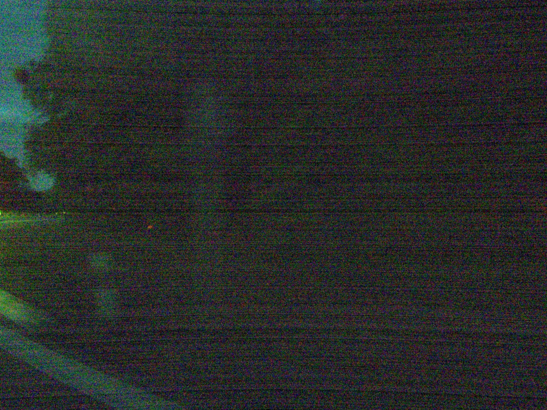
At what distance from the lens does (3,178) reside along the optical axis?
65.2 meters

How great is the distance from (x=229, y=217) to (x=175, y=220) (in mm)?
3398

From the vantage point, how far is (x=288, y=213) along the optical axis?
704cm

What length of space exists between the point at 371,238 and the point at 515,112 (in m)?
2.99

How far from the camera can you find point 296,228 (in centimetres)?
706

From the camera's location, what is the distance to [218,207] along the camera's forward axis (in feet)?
26.0

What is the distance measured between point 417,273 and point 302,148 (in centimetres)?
310

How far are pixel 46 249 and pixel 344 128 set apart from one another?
42.3 ft

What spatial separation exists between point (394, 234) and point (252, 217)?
3083mm

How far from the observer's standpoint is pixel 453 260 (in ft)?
18.6

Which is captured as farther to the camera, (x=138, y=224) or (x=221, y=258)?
(x=138, y=224)

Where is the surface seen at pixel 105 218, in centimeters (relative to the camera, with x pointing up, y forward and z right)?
(-48, 1280, -638)

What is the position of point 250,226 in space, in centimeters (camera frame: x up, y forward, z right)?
(-50, 791, -53)

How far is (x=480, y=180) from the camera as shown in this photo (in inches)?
211

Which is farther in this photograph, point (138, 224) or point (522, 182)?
point (138, 224)

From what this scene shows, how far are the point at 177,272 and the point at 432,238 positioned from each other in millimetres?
5354

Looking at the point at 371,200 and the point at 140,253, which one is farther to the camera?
the point at 140,253

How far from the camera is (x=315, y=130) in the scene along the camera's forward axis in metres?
6.84

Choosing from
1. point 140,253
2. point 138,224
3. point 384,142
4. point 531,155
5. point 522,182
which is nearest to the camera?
point 531,155

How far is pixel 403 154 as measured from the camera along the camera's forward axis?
596cm

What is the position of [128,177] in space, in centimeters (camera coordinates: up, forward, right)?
(83, 1058, -456)

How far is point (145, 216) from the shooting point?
11.0 m

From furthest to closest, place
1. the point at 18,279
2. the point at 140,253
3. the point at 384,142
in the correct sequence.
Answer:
the point at 140,253, the point at 18,279, the point at 384,142
